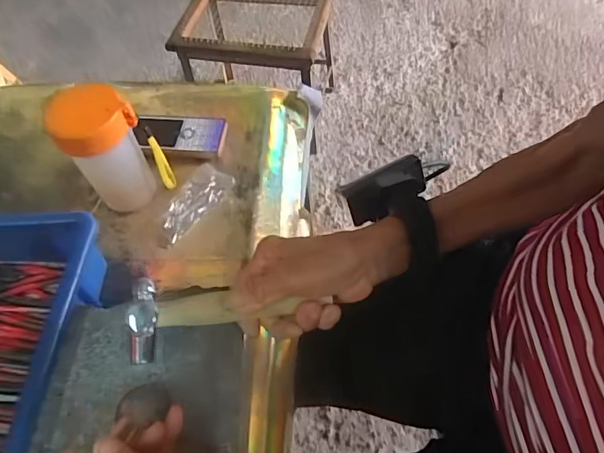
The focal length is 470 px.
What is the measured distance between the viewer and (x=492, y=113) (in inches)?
49.57

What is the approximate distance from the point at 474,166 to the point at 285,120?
73.5 cm

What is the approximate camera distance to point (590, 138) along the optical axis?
1.119ft

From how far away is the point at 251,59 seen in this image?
104.0 cm

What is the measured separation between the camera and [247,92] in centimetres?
59.3

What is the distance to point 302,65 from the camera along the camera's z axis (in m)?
1.00

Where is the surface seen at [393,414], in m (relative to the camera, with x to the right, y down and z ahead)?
(0.093, 0.192, 0.492)

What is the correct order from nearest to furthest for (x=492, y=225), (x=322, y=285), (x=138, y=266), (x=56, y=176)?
1. (x=322, y=285)
2. (x=492, y=225)
3. (x=138, y=266)
4. (x=56, y=176)

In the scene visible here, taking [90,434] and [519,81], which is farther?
[519,81]

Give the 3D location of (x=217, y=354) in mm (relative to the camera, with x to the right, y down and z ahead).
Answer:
(-67, 101, 376)

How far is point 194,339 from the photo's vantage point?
14.91 inches

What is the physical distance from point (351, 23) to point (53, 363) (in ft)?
4.68

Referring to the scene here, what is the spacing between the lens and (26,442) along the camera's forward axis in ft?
1.13

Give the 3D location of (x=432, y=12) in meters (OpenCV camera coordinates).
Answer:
(0.422, -0.697, 1.522)

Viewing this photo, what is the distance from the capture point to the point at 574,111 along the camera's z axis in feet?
4.08

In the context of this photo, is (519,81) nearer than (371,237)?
No

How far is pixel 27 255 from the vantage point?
473mm

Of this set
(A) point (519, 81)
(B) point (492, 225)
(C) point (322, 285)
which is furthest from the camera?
(A) point (519, 81)

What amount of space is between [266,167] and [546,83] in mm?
1084

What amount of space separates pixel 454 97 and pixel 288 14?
2.046ft

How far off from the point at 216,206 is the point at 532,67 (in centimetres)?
118.7

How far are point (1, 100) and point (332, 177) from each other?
2.481 ft
